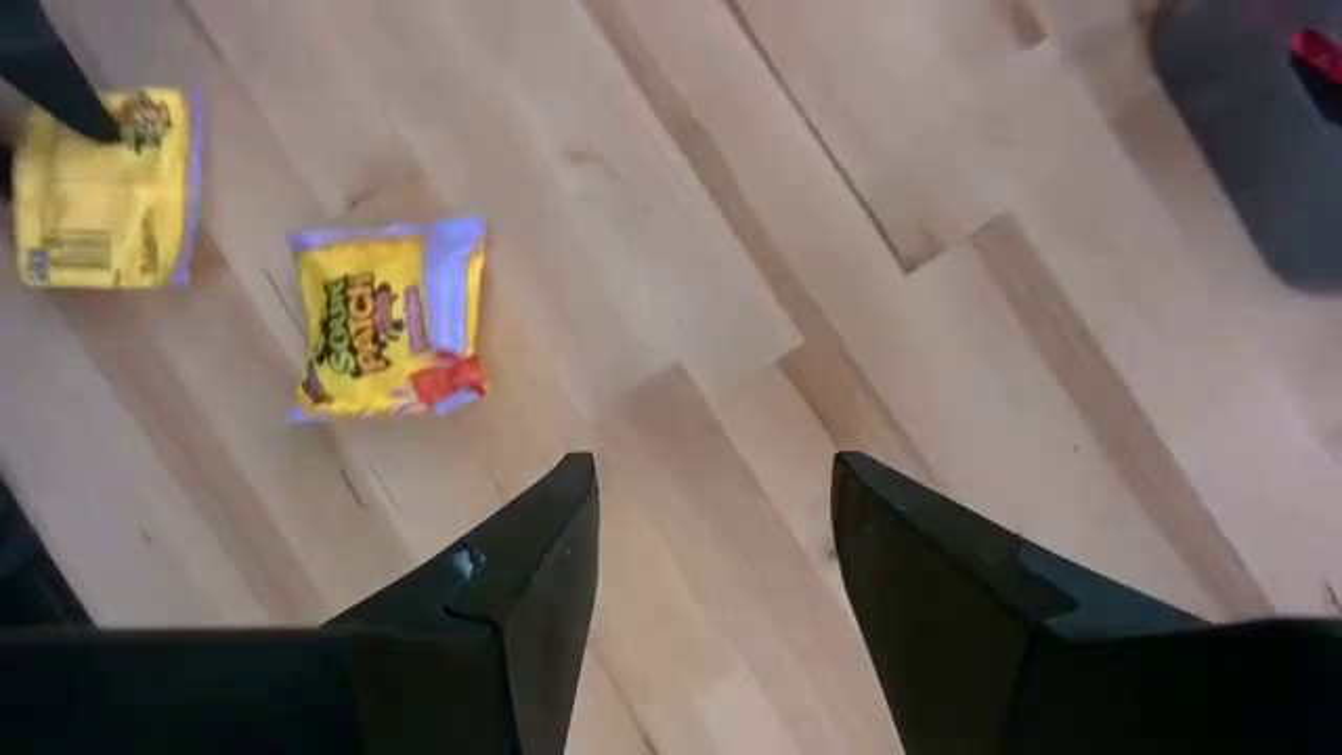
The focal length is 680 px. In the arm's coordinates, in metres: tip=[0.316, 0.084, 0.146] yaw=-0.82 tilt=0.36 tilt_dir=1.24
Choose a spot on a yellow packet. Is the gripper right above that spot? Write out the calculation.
Yellow packet: pixel (388, 279)
Where the gripper would land: (765, 405)
Offset right in the picture ≈ -0.138 m
Offset up in the picture ≈ 0.047 m
Picture right, in the arm's axes = (cos(yaw), sin(yaw)) = (cos(-0.82), sin(-0.82)) = (0.682, -0.731)
Picture up, in the arm's axes = (-sin(yaw), cos(yaw)) = (0.731, 0.682)
Move = offset right × picture right + offset up × picture up = -0.138 × (0.682, -0.731) + 0.047 × (0.731, 0.682) = (-0.060, 0.133) m
New position = tip + move = (0.316, 0.084) + (-0.060, 0.133) = (0.256, 0.217) m
Length of the move = √((-0.060)² + 0.133²) = 0.146 m
Lined up (within 0.02 m)? 0.146 ≥ 0.02, so no
